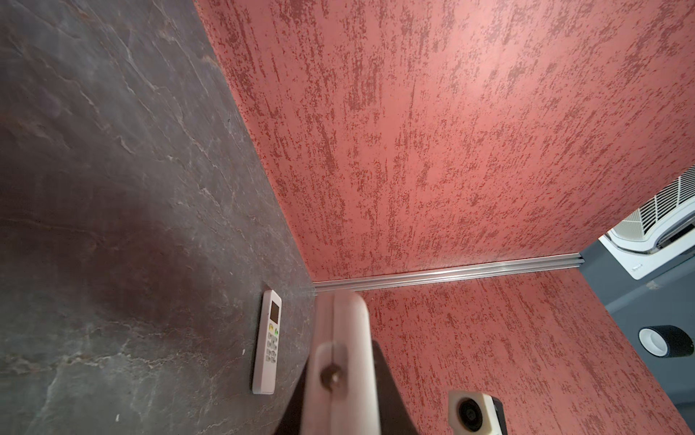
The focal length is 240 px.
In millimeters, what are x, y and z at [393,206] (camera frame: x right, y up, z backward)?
(119, 21, -598)

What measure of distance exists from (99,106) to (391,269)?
0.794 metres

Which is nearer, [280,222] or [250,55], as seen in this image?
[250,55]

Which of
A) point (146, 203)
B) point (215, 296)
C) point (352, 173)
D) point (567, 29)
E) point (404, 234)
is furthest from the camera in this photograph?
point (404, 234)

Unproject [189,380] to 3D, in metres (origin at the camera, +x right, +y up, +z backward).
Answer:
(-0.137, -0.136, -0.216)

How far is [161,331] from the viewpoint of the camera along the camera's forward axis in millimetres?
191

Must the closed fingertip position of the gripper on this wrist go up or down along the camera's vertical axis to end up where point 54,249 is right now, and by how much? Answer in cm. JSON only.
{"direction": "up", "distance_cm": 3.4}

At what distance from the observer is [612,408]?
632 millimetres

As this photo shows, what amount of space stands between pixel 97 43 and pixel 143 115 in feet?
0.150

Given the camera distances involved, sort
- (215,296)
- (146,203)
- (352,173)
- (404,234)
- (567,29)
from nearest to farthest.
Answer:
(146,203), (215,296), (567,29), (352,173), (404,234)

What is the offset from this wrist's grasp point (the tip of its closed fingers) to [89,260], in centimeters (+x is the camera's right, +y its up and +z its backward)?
(-15.1, 2.6, -5.1)

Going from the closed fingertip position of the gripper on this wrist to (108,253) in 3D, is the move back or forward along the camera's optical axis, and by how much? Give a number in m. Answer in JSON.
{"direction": "forward", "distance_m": 0.062}

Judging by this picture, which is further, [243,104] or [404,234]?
[404,234]

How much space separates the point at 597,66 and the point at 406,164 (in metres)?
0.315

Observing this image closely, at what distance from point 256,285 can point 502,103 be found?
1.611 ft

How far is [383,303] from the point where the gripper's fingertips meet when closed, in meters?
0.802

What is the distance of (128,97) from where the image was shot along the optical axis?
0.598ft

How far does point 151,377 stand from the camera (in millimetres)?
178

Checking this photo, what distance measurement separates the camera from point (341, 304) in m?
0.074

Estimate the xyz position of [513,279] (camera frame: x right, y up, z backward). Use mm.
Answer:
(590, -207, -855)

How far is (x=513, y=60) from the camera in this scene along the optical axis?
0.366 m

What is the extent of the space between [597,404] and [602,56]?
78.5cm

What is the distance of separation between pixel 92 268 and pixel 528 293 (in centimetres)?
104.7

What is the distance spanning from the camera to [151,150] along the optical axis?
0.655 feet

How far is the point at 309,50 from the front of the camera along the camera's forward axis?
1.141 feet

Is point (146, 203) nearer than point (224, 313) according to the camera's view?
Yes

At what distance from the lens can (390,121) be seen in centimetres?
43.1
